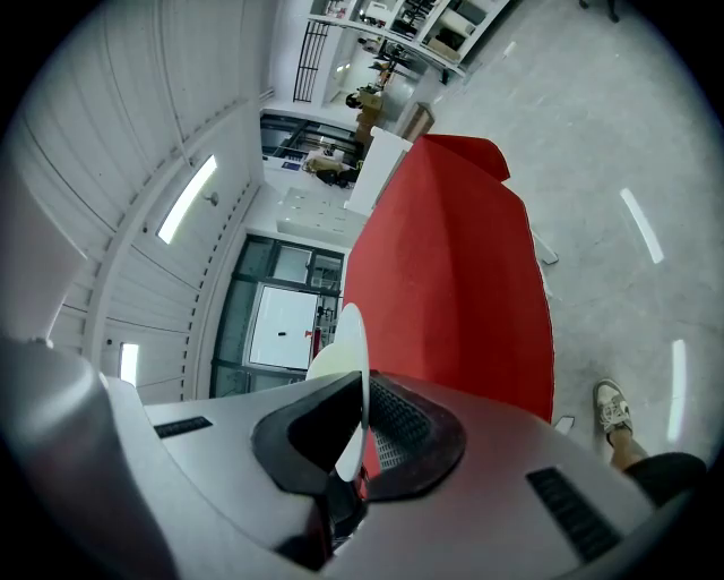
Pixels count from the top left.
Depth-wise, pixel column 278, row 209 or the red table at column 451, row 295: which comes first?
red table at column 451, row 295
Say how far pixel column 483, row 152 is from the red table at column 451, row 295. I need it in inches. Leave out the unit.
11.9
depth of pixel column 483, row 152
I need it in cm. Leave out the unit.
22.2
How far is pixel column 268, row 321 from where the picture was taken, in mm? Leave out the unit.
1818
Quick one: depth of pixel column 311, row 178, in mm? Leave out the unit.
2738
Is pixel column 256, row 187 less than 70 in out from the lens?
No.
